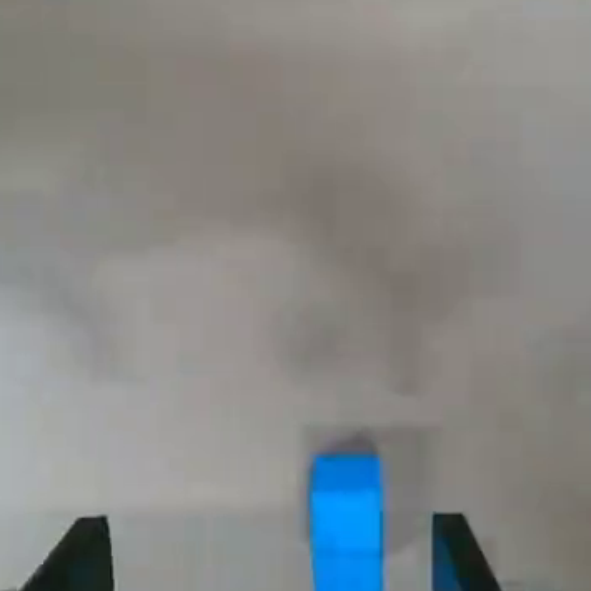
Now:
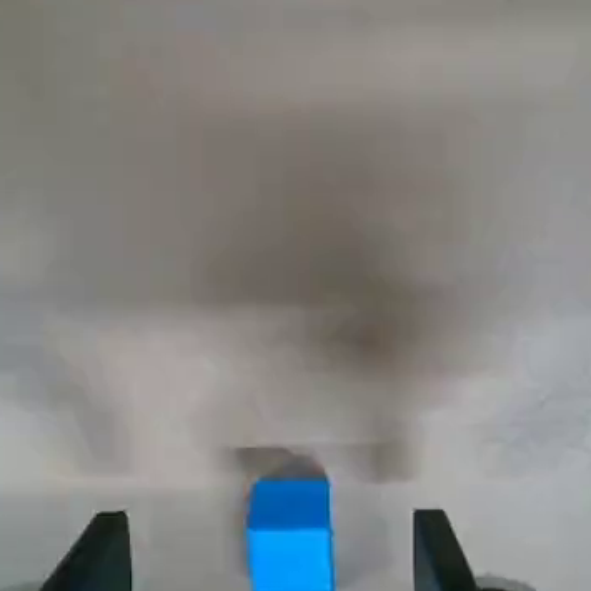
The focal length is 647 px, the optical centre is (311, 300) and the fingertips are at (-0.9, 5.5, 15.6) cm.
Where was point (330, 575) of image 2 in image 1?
[379, 541]
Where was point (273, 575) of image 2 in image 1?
[329, 540]
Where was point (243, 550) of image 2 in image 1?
[303, 517]
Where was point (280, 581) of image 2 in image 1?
[335, 545]
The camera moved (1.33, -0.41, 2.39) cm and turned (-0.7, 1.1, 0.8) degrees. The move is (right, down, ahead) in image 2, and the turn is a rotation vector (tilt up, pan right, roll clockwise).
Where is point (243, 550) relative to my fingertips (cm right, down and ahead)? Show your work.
Match in image 1: (303, 517)
Lens distortion: small
Corrected for the turn = (303, 517) rotated by (0.7, -1.1, -0.8) degrees = (294, 508)
Shift in x = 294 - 243 = 51 px
Pixels from centre = 294 - 311 = -17 px
Depth = (focal length * move right - pixels from centre * move ahead) / shift = (647 * 1.33 - (-17) * 2.39) / 51 = (860.51 - (-40.63)) / 51 = 901.14 / 51 = 17.7 cm
Right of the camera = (x - centre x) * depth / focal length = (243 - 311) * 17.7 / 647 = -1.9 cm
Down from the camera = (y - centre y) * depth / focal length = (550 - 300) * 17.7 / 647 = 6.8 cm
From the fingertips = (right, down, depth) - fingertips = (-1.9, 6.8, 17.7) - (-0.9, 5.5, 15.6) = (-1.0, 1.3, 2.1) cm
If I closed now, would that point be between the fingertips? no
